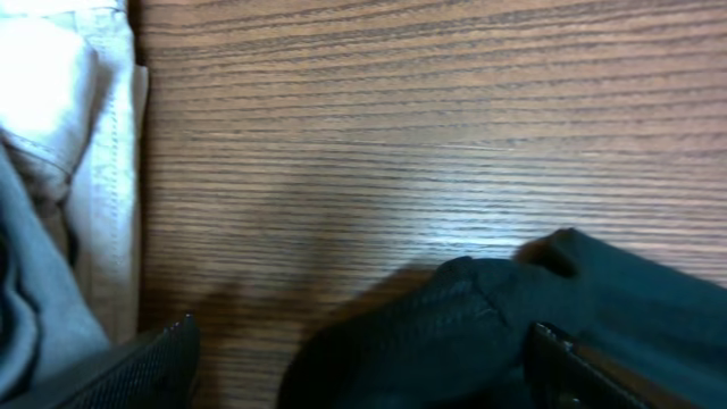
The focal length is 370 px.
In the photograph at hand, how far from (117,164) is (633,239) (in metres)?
0.185

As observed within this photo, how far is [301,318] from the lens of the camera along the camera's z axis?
13.4 centimetres

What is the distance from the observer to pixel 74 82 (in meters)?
0.115

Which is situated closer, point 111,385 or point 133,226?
point 111,385

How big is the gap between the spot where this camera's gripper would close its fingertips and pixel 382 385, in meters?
0.025

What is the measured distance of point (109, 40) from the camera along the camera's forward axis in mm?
133

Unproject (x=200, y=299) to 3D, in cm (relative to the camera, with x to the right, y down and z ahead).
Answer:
(-6.1, 3.5, 13.6)

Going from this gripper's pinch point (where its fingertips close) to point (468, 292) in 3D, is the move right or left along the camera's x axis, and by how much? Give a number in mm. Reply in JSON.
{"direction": "right", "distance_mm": 31}

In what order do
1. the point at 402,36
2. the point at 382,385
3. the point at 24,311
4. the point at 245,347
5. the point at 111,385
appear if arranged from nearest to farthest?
1. the point at 111,385
2. the point at 24,311
3. the point at 382,385
4. the point at 245,347
5. the point at 402,36

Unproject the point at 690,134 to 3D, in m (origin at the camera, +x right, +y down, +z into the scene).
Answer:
(0.126, -0.028, 0.141)

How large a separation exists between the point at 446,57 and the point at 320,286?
0.104m

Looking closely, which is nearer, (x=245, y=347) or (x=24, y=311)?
(x=24, y=311)

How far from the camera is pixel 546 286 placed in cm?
11.5

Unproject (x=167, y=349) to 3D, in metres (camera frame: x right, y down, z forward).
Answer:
(-0.044, 0.032, 0.081)

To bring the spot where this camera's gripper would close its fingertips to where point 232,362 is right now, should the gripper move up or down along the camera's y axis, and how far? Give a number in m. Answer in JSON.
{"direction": "down", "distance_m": 0.023}

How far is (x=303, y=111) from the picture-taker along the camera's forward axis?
0.486 feet

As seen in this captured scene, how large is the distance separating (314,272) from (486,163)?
0.077 meters

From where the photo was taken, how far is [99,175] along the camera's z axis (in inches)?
4.73

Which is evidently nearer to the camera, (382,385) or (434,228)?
(382,385)

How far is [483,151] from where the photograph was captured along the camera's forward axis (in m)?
0.143

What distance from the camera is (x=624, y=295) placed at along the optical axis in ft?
0.417

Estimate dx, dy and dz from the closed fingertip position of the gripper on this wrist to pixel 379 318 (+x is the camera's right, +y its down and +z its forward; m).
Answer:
(0.005, 0.001, 0.017)

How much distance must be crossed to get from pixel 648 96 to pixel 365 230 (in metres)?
0.124

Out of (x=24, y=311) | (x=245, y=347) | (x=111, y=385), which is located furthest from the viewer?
(x=245, y=347)

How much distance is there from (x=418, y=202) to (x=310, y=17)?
0.091 meters

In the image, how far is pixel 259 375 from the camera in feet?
0.428
